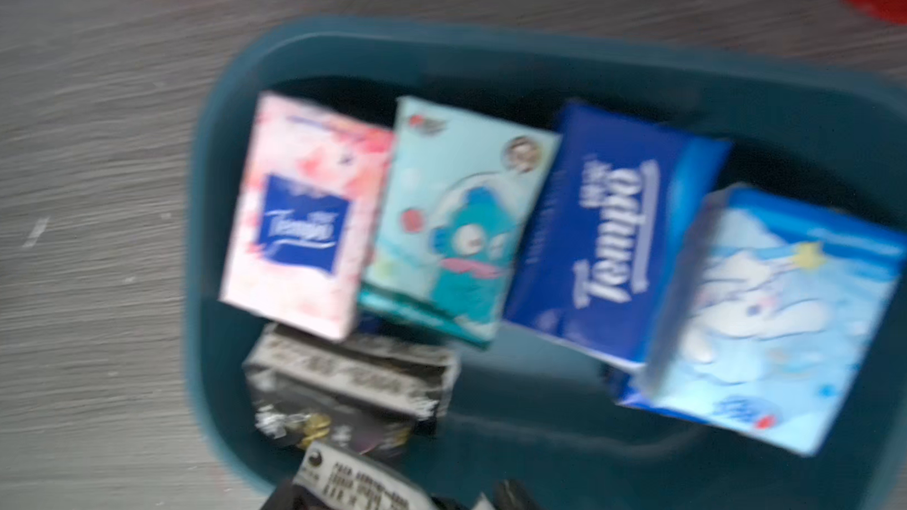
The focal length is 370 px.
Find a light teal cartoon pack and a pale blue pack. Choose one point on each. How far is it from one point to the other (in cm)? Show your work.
Light teal cartoon pack: at (470, 166), depth: about 12.3 cm
Pale blue pack: at (791, 289), depth: about 11.6 cm
Offset in the image plane: about 10.6 cm
Depth offset = 12.3 - 11.6 = 0.7 cm
Total distance = sqrt(offset in the image plane^2 + depth offset^2) = sqrt(10.6^2 + 0.7^2) = 10.6 cm
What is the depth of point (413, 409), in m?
0.140
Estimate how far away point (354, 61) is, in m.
0.129
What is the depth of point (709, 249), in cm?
11.9
